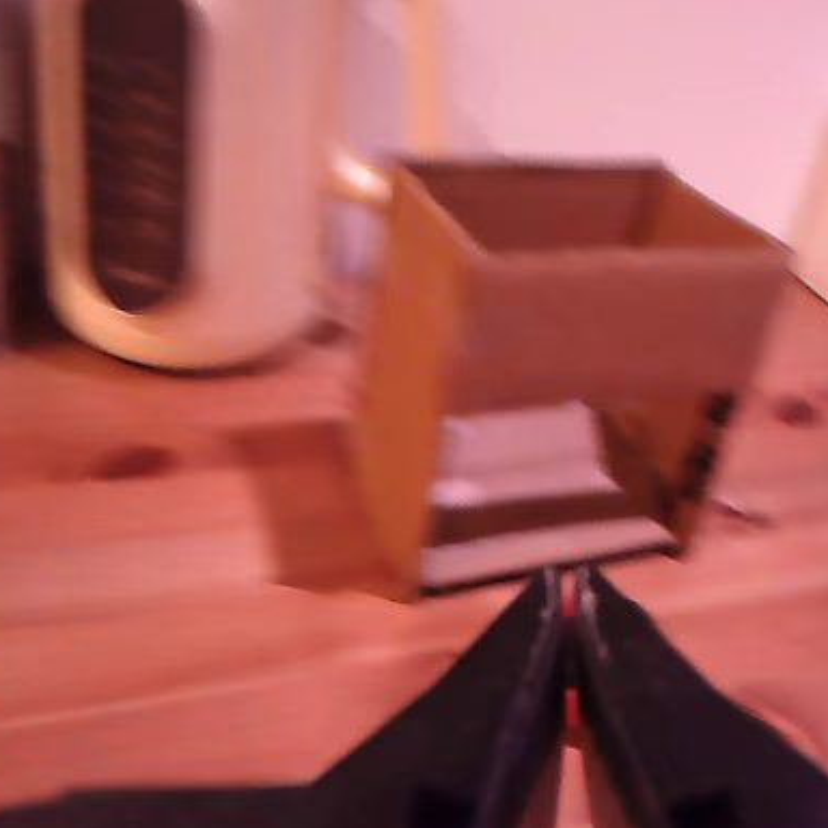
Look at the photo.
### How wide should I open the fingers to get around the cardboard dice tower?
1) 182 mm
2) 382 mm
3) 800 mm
1)

